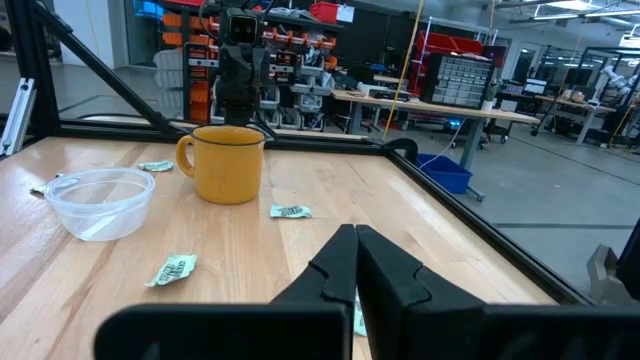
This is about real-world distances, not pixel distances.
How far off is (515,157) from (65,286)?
5.106 m

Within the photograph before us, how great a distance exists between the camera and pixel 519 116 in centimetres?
268.6

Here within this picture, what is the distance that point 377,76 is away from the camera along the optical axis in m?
3.751

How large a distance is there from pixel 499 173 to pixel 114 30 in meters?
5.414

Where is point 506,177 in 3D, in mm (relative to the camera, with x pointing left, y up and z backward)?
(-2058, 70, -3609)

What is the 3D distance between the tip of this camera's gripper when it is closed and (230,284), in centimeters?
25.4

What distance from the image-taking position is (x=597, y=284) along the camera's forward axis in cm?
171.7

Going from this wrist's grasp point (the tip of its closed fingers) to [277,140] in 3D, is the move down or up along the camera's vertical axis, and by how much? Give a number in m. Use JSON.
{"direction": "up", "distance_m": 0.118}

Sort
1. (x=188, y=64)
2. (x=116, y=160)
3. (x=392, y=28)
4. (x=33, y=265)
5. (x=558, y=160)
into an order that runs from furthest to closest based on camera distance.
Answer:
(x=558, y=160), (x=392, y=28), (x=188, y=64), (x=116, y=160), (x=33, y=265)

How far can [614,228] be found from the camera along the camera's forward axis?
2719 millimetres

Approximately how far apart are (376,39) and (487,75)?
81.93 inches

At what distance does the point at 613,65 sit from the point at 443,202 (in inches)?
237.77

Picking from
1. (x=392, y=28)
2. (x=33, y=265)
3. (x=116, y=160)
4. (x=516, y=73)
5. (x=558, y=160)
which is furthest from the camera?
(x=516, y=73)

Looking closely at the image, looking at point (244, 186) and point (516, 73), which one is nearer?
point (244, 186)

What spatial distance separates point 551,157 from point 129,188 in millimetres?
5603

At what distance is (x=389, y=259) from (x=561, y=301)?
398 mm

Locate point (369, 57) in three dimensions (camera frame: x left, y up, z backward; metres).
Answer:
(-0.632, 1.680, -4.320)

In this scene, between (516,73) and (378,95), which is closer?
(378,95)

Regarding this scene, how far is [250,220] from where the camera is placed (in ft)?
1.459

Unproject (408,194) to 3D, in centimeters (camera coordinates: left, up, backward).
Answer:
(-16.0, -2.0, -60.2)

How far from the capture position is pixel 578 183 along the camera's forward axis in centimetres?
375.5

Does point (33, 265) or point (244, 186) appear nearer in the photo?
point (33, 265)

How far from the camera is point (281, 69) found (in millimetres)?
2179

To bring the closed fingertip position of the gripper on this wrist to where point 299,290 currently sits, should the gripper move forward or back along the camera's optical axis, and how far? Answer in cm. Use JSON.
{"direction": "back", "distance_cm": 4.6}

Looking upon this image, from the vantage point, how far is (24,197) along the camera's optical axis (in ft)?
1.375

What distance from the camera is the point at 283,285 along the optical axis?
33.5 centimetres

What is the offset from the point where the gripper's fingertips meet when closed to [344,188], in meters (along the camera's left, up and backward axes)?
(-0.030, 0.010, -0.478)
